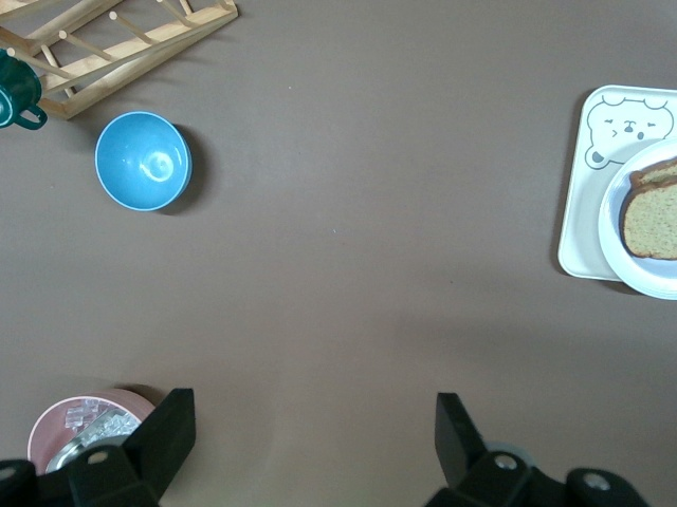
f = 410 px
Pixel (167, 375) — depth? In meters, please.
I'd say 0.651m.
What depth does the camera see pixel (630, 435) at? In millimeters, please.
The camera is 618mm from pixel (630, 435).
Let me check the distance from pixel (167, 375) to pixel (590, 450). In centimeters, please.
Just about 67.0cm.
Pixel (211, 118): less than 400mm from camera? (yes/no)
No
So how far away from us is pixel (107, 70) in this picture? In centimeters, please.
About 55.3cm.
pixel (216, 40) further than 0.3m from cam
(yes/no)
Yes
